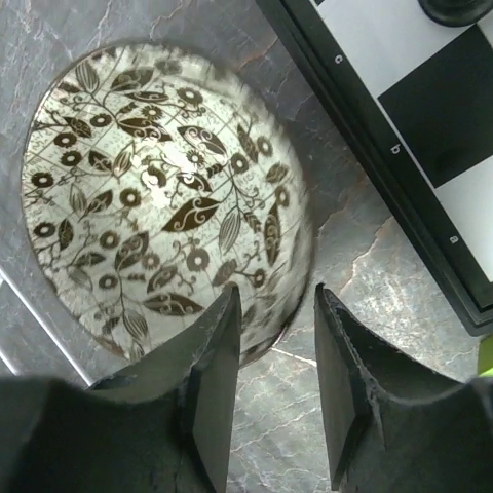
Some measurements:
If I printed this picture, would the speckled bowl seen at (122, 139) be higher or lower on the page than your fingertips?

Higher

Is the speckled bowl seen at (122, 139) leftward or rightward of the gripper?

Left

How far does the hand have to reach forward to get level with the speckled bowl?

5.5 centimetres

